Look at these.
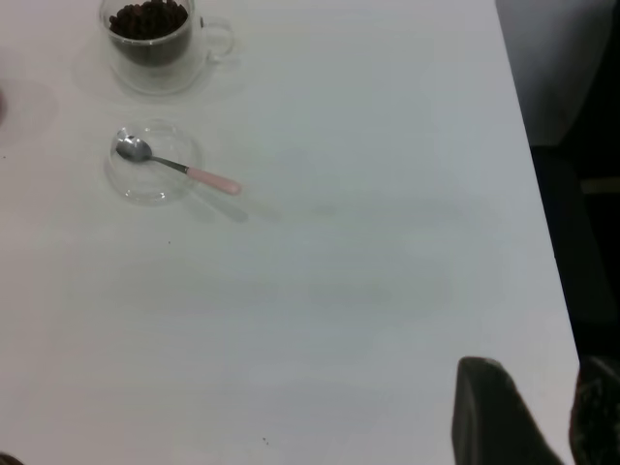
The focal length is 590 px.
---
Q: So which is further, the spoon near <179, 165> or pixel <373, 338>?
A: Ranking the spoon near <179, 165> and pixel <373, 338> by depth, the farther comes out as the spoon near <179, 165>.
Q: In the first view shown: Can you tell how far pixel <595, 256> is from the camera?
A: Looking through the camera, pixel <595, 256> is about 763 millimetres away.
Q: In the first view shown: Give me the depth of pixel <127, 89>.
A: Pixel <127, 89> lies at roughly 589 millimetres from the camera.
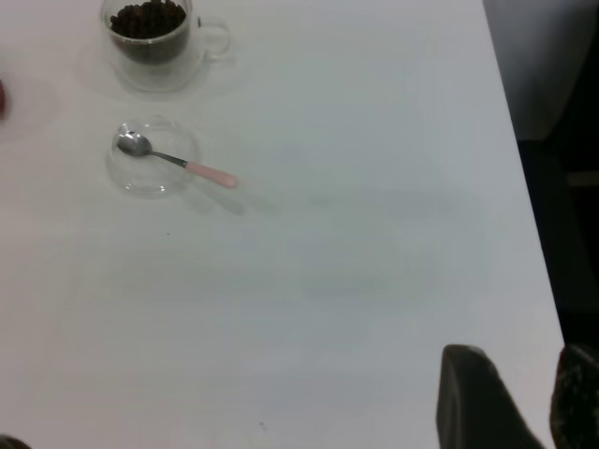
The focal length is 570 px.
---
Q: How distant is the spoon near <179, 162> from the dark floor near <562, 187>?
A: The segment joining the dark floor near <562, 187> and the spoon near <179, 162> has a length of 552 millimetres.
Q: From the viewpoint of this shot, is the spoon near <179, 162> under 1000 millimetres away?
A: Yes
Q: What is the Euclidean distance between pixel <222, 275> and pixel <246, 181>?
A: Pixel <222, 275> and pixel <246, 181> are 99 millimetres apart.
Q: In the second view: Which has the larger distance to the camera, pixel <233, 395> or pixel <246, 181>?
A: As for pixel <233, 395> and pixel <246, 181>, the farther away is pixel <246, 181>.
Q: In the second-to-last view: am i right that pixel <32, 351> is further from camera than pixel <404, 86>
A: No
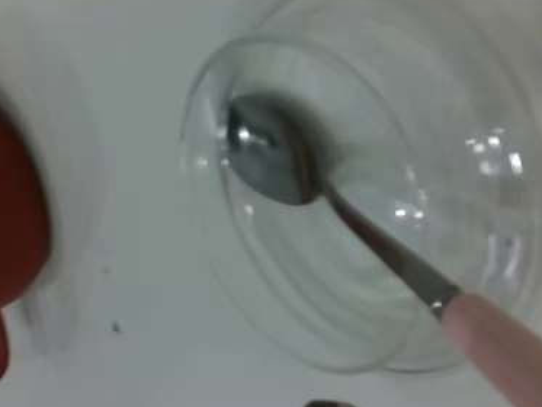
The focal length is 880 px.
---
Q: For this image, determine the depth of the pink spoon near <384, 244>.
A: The pink spoon near <384, 244> is at a depth of 193 millimetres.
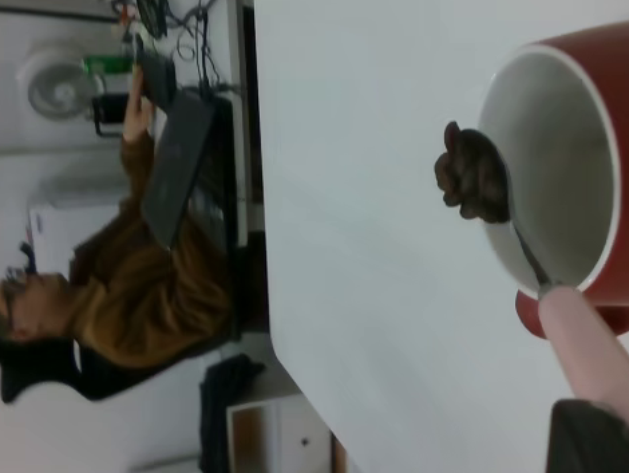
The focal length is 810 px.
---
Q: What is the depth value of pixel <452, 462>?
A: Pixel <452, 462> lies at roughly 525 millimetres from the camera.
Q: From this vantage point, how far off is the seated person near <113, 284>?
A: The photo places the seated person near <113, 284> at a depth of 1933 millimetres.
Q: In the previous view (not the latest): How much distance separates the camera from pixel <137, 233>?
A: The distance between the lens and pixel <137, 233> is 284 millimetres.
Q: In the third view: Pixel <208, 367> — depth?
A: From the lens, pixel <208, 367> is about 277 millimetres away.
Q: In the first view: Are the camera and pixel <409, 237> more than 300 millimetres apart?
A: Yes
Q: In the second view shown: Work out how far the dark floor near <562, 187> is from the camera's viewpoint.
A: Measured from the camera, the dark floor near <562, 187> is 808 millimetres away.
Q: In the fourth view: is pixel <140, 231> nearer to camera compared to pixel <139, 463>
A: Yes
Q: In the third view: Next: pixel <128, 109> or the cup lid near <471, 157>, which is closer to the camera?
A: Weighing pixel <128, 109> against the cup lid near <471, 157> for camera distance, the nearer is the cup lid near <471, 157>.
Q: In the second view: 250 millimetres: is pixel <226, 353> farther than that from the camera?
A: Yes
